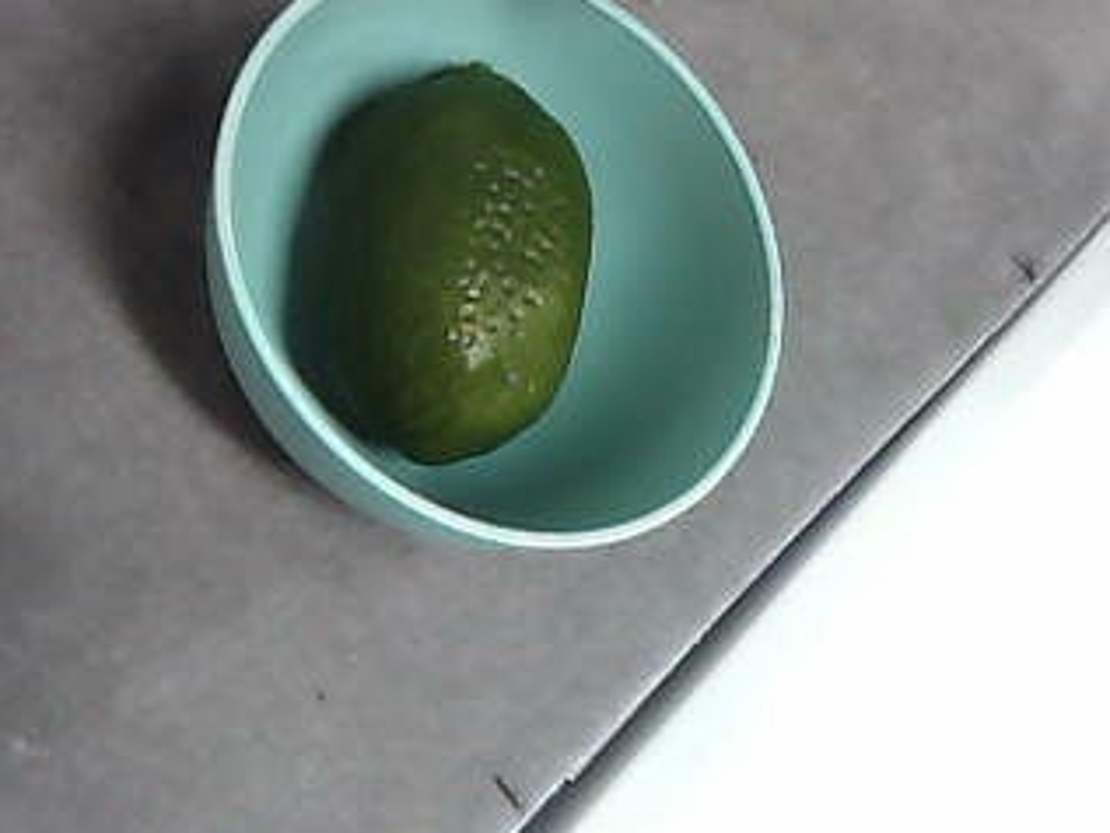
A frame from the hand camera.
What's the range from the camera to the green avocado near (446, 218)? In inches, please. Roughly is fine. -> 12in
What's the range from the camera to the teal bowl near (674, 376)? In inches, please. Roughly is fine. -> 14in
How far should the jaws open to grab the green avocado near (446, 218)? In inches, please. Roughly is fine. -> 2in
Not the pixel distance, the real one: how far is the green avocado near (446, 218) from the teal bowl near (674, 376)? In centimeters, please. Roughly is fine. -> 7cm
